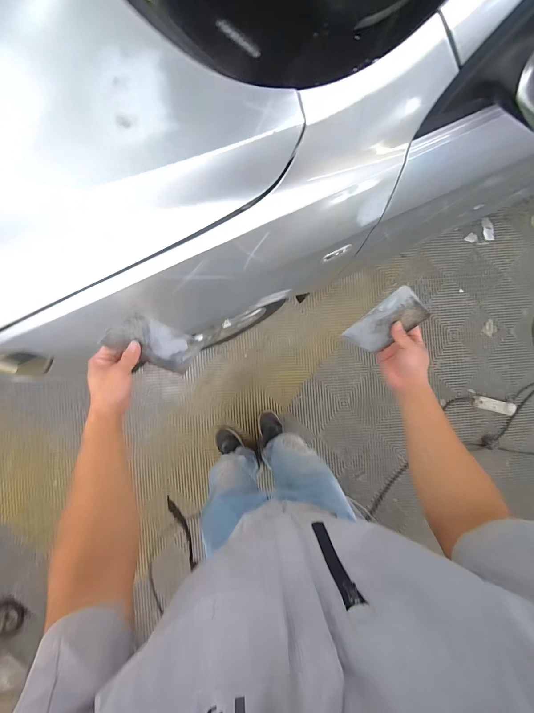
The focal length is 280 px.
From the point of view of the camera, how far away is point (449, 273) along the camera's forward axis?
1.382 meters

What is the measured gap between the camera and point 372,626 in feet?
0.685

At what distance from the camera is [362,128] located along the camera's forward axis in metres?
0.394

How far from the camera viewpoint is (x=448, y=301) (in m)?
1.375

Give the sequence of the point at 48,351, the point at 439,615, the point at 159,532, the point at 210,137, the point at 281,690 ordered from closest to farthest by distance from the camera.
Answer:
the point at 281,690 < the point at 439,615 < the point at 210,137 < the point at 48,351 < the point at 159,532

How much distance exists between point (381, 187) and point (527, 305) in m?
1.453

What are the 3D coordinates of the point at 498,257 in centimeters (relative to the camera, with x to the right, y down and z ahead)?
(115.4, -49.3, 137.1)

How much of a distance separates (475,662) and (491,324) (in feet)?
5.275

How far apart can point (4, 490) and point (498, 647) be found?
1.786 meters

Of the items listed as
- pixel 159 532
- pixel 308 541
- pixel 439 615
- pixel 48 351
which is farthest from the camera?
pixel 159 532

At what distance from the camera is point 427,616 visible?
0.658ft

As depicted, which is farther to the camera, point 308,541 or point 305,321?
point 305,321

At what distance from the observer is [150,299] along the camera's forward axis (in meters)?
0.533

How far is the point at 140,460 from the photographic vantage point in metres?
1.276

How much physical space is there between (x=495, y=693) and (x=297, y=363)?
1.186m

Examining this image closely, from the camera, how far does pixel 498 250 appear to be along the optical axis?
136.9 cm

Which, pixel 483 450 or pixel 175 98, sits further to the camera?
pixel 483 450

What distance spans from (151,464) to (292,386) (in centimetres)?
75.5

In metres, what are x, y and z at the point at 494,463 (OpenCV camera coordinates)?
(1.172, 0.550, 1.420)

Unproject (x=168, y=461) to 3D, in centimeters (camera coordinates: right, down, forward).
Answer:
(-46.2, 49.1, 129.0)

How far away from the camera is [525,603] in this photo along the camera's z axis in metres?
0.186

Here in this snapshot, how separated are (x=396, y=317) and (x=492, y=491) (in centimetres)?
27.0

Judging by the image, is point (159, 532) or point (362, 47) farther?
point (159, 532)
